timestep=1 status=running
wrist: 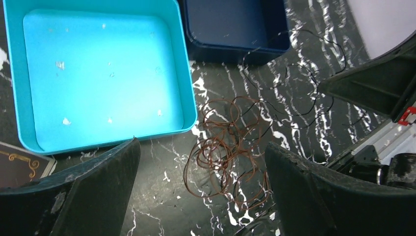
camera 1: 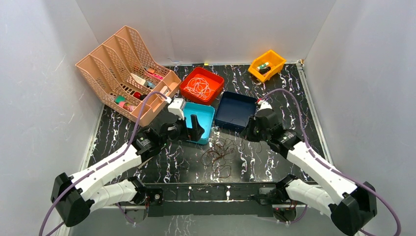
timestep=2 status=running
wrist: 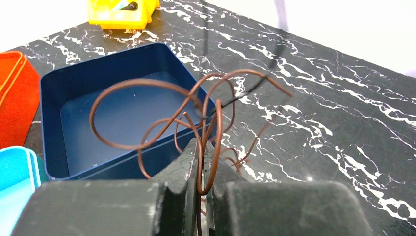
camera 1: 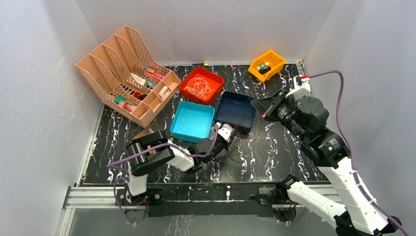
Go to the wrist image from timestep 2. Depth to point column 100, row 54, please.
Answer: Its depth is about 420 mm.
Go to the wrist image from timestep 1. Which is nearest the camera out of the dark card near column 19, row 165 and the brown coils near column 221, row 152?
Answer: Pretty sure it's the dark card.
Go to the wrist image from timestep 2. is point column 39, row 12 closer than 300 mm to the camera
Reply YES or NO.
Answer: NO
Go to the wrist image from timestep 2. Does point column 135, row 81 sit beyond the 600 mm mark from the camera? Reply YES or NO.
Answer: NO
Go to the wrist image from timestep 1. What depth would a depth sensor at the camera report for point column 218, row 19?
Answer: Depth: 369 mm.
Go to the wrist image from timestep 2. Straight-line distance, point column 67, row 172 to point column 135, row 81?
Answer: Just about 167 mm.
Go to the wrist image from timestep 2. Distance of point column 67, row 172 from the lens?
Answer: 245 mm or so.
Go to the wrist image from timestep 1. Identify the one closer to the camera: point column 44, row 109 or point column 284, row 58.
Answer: point column 44, row 109
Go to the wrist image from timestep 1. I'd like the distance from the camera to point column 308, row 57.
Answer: Maybe 452 mm.
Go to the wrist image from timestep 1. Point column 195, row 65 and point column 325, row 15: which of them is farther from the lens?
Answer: Point column 325, row 15, it's more distant.
